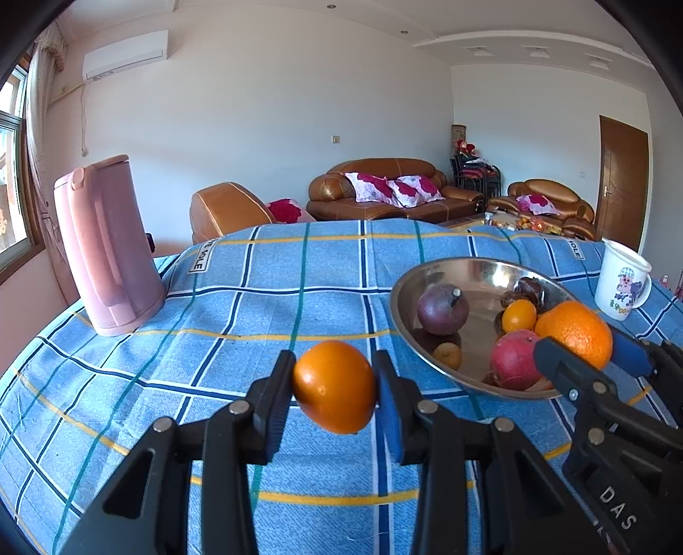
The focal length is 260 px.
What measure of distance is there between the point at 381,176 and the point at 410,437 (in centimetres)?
294.6

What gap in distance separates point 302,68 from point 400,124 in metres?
1.550

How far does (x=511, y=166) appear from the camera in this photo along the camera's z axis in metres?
3.014

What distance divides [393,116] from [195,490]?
3.735 m

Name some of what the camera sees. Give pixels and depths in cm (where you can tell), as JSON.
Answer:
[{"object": "metal bowl", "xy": [403, 307]}, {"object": "blue checked counter", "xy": [264, 307], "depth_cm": 29.8}]

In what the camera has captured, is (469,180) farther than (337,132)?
Yes

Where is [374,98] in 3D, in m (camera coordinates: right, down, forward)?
(0.503, -2.398, 2.568)

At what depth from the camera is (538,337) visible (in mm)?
159

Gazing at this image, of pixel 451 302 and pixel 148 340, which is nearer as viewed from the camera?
pixel 451 302

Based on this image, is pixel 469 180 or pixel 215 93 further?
pixel 469 180

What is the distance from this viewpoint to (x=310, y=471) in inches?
5.35

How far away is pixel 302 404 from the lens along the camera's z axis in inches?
3.89

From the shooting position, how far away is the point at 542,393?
12.4cm

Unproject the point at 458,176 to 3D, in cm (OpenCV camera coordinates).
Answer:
(191.0, -177.7, 339.6)

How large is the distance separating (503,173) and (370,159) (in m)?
2.342

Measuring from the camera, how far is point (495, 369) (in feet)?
0.551

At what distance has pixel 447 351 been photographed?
195mm

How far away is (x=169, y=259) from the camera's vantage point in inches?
17.13
